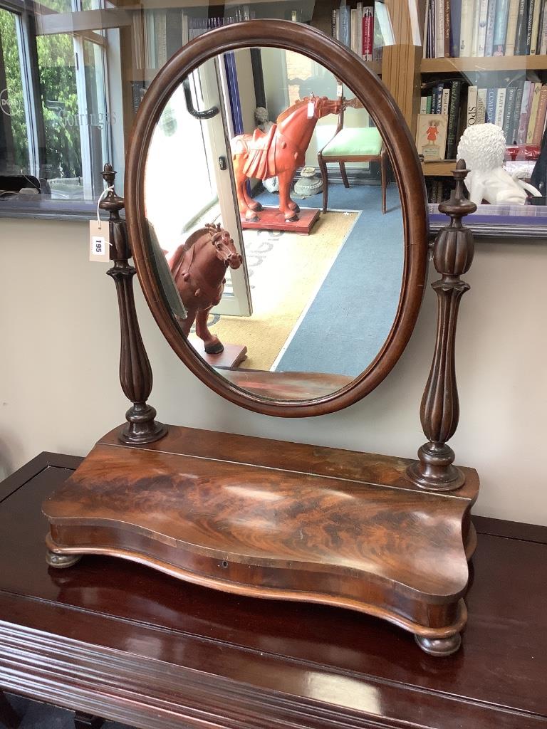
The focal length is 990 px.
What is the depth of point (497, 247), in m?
1.421
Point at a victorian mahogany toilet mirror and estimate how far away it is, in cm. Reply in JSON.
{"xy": [284, 335], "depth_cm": 146.5}
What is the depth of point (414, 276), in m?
1.351
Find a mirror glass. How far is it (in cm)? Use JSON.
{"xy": [275, 222], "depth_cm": 140.9}
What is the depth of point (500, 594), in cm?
137.3
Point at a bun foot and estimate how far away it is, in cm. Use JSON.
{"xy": [439, 644], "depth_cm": 126.5}
